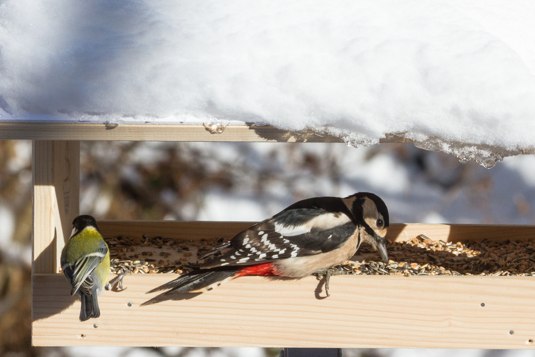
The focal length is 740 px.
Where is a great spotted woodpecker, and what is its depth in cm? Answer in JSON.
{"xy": [293, 243], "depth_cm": 63.2}
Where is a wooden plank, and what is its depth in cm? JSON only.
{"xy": [53, 199], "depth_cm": 64.2}
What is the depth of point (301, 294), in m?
0.626
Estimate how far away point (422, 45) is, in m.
0.602
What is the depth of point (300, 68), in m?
0.587
